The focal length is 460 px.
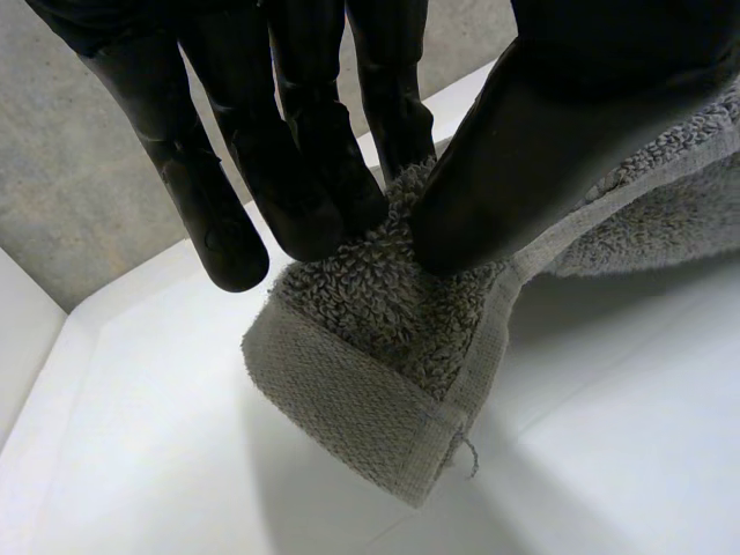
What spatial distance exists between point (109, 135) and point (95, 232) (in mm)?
124

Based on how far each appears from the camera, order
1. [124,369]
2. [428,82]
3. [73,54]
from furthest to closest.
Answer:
[428,82]
[73,54]
[124,369]

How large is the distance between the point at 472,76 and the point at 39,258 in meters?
0.639

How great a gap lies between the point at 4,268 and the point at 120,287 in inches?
4.73

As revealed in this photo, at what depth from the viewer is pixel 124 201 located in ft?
1.891

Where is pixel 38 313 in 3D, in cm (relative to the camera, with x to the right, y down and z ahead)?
(-38.9, 3.8, 52.6)

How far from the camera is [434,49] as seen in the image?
65.8 centimetres

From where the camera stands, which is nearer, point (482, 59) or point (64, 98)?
point (64, 98)

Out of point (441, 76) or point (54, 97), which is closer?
point (54, 97)

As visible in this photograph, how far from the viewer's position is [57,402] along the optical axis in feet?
1.285

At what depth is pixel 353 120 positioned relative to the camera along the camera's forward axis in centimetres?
64.8

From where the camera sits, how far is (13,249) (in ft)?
1.802

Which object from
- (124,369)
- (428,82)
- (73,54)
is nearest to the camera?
(124,369)

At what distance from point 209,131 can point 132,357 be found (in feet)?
1.064

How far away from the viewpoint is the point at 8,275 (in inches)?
20.31

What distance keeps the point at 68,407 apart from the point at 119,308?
161 mm

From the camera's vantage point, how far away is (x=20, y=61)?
0.492 m

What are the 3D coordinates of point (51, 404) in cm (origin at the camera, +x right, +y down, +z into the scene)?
(-28.2, 10.8, 39.6)

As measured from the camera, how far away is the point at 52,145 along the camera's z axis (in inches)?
20.78

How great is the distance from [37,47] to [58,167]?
12.7 centimetres

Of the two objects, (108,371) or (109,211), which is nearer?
(108,371)

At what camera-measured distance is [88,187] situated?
557 mm

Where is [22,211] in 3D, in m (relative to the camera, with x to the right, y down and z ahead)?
(-0.418, -0.084, 0.539)
